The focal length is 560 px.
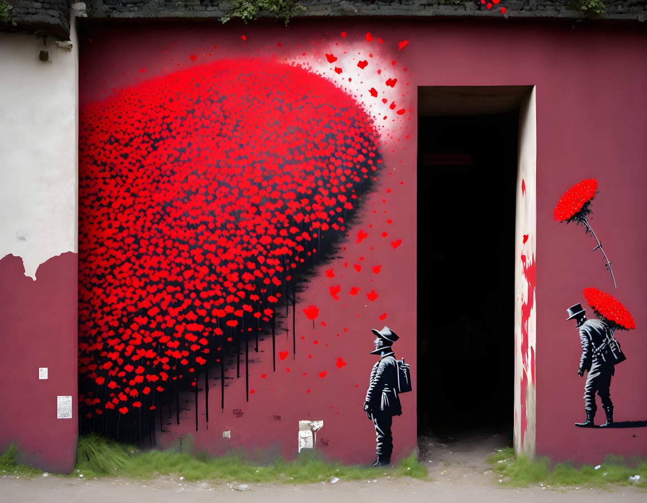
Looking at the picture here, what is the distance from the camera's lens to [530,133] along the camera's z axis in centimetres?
641

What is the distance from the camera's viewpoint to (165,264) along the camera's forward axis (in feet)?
20.7

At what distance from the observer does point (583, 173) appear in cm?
626

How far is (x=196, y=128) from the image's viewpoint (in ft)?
20.9

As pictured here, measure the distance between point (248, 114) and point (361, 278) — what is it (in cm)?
225

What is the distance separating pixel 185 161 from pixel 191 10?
164 cm

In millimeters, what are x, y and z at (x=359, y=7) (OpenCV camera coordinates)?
(391, -2679, 6148)

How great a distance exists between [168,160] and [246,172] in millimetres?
900

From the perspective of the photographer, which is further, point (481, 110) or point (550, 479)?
point (481, 110)

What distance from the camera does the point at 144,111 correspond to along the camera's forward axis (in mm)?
6352

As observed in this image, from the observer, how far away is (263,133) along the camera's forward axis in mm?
6340

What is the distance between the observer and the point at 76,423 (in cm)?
606

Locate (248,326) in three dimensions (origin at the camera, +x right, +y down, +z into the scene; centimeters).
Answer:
(-85, 84, 630)

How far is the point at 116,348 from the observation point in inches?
249

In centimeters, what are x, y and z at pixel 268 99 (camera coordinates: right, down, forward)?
(-63, -172, 635)

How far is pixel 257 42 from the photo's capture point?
6.33 metres

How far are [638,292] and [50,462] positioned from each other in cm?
671

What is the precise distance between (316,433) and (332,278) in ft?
5.72

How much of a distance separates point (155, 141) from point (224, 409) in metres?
3.12
